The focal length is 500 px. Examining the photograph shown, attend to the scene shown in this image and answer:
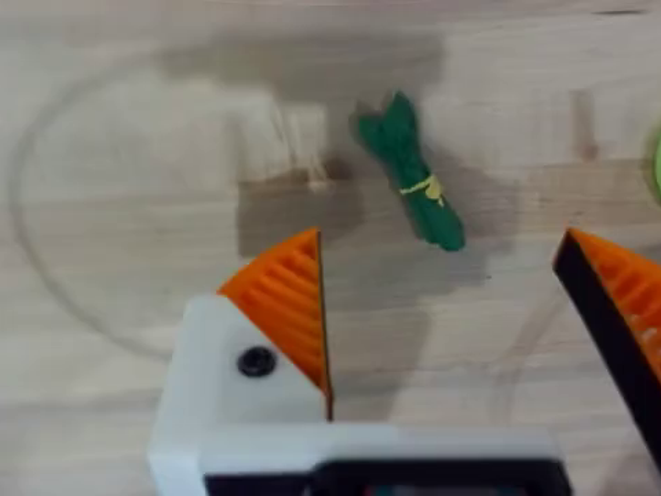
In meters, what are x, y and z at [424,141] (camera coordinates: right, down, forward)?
(0.062, -0.071, 0.334)

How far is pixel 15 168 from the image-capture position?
31.5 centimetres

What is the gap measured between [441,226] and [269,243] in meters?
0.115

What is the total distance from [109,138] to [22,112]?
0.055 metres

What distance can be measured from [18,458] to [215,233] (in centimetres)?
20.1

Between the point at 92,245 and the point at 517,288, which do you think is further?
the point at 517,288

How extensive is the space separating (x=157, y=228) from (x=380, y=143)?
156 mm

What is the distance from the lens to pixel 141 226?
32.5cm

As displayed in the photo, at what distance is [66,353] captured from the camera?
0.328m

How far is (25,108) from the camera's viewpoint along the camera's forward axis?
0.312 m

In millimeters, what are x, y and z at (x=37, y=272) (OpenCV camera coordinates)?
(-190, 16, 322)

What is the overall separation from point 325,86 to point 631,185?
0.724 ft

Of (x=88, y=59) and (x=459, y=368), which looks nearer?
(x=88, y=59)

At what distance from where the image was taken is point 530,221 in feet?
1.135

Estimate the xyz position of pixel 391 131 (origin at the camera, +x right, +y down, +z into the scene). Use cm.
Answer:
(4.0, -7.5, 32.7)

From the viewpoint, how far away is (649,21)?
0.340 meters

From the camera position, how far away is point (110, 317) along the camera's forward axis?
0.329 meters

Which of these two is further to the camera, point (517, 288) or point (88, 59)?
point (517, 288)

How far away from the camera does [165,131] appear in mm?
320

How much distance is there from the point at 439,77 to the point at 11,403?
354 mm

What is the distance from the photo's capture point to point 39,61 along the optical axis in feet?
1.018
